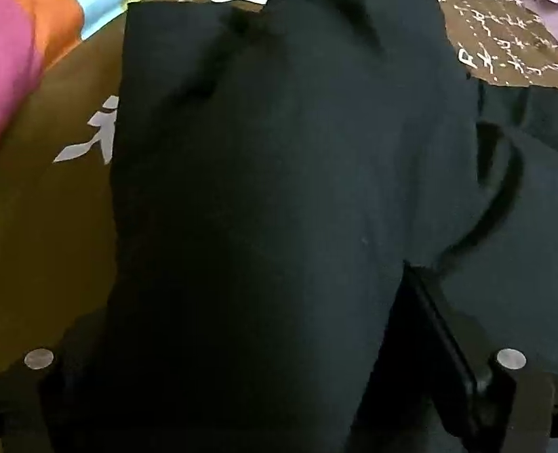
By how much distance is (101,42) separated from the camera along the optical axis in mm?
271

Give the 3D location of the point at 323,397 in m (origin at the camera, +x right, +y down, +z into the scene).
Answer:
(0.009, 0.035, 0.080)

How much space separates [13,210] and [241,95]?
169mm

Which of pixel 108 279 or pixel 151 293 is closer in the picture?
pixel 151 293

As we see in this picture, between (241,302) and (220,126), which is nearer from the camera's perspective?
(241,302)

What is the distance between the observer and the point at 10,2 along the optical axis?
0.688 ft

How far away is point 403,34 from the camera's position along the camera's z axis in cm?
14.8

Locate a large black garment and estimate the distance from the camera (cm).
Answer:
(304, 185), 9.8 cm

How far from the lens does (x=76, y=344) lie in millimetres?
86

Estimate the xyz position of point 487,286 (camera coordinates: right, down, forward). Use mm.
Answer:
(70, 22, 127)

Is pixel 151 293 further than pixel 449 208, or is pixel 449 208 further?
pixel 449 208

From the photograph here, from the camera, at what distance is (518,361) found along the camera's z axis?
7.3 centimetres

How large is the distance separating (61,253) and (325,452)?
17.9cm

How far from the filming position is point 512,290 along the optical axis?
0.423 ft

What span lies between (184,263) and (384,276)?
2.05 inches

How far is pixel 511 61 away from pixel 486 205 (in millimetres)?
481

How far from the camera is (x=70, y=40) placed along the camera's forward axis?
0.255 m

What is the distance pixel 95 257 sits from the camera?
7.99 inches
